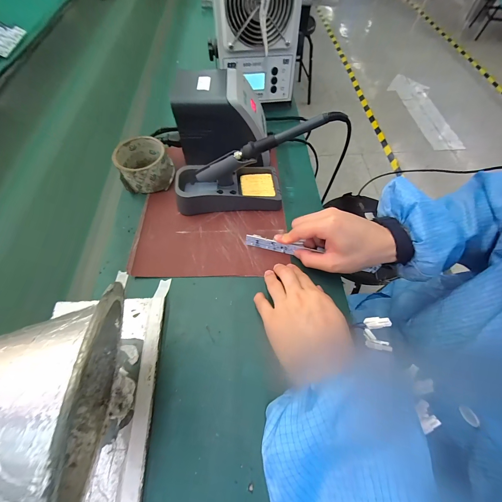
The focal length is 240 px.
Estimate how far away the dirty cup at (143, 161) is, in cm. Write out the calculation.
Endpoints: (113, 164), (173, 164)
Real size ≈ 10.4 cm
Size in pixels = 173 - 113 = 60 px
Depth = focal length · real size / size in pixels = 240 · 10.4 / 60 = 41.6 cm
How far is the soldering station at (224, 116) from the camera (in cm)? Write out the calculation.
Endpoints: (174, 116), (265, 116)
Real size ≈ 15.6 cm
Size in pixels = 265 - 174 = 91 px
Depth = focal length · real size / size in pixels = 240 · 15.6 / 91 = 41.1 cm
